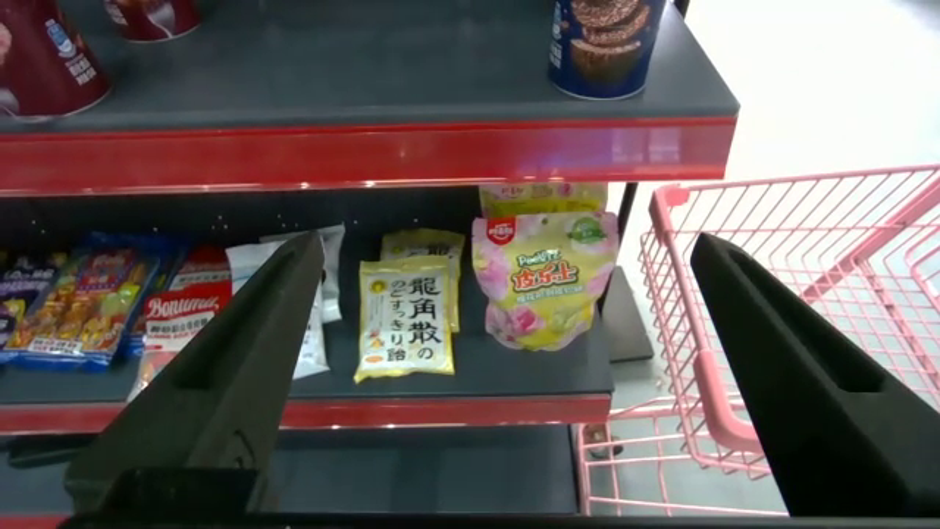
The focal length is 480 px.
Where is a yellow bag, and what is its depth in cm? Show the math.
Position in the image: (407, 316)
Edges: (405, 376), (410, 257)
Span in pixels = √((410 - 405)² + (376 - 257)²) = 119 px
True span ≈ 17.9 cm
Depth = focal length × true span / span in pixels = 480 × 17.9 / 119 = 72.2 cm
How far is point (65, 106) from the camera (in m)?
0.308
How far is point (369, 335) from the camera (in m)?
0.679
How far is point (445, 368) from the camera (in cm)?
66.1
